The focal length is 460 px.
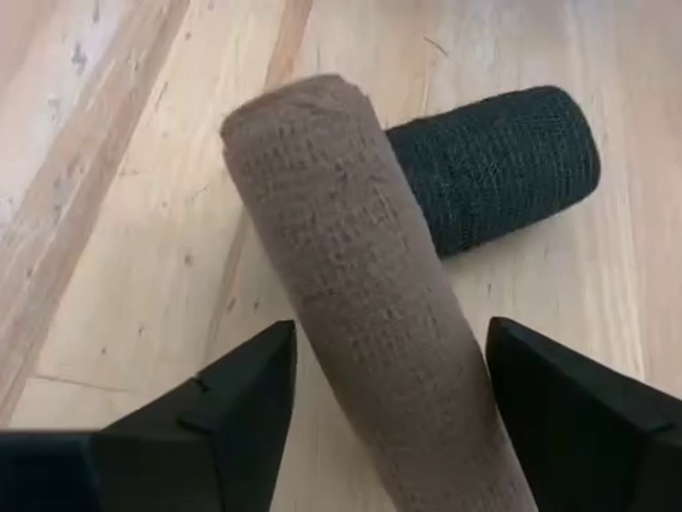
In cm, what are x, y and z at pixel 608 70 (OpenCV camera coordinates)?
(11.9, -8.3, 20.2)

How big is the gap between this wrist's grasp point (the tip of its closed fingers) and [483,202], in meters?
0.05

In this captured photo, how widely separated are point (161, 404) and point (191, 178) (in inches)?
4.20

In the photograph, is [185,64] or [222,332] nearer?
[222,332]

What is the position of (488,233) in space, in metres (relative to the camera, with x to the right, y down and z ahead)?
(0.045, -0.007, 0.139)

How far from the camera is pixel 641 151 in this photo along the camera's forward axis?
0.614 feet

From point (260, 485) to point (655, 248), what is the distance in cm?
16.6

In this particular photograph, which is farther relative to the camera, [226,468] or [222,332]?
[222,332]

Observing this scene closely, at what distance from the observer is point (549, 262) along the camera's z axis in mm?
163

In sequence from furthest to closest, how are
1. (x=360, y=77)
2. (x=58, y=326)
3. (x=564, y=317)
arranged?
(x=360, y=77) → (x=564, y=317) → (x=58, y=326)

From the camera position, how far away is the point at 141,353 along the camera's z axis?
0.442ft

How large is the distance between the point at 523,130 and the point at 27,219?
158mm

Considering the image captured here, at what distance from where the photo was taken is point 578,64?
0.20 m

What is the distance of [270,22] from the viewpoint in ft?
0.62

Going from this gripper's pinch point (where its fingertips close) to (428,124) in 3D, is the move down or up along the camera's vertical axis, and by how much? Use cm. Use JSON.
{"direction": "up", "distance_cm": 6.0}

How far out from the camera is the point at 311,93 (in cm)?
8.3

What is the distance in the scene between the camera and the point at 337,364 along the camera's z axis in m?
0.09

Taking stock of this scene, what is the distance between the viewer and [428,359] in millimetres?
88

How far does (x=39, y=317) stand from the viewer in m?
0.14

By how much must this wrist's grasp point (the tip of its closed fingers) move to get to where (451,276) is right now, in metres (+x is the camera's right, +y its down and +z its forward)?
(0.026, -0.012, 0.047)

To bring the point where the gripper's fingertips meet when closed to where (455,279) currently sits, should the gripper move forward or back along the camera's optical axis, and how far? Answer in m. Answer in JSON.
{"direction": "forward", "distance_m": 0.047}

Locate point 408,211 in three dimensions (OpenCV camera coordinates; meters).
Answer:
(0.013, -0.009, 0.090)

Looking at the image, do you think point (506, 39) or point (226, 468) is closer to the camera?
point (226, 468)

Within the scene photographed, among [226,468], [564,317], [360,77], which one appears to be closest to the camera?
[226,468]

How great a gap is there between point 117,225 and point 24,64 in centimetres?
7.5

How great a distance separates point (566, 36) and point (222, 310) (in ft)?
0.63

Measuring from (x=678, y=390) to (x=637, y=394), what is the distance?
4.35 inches
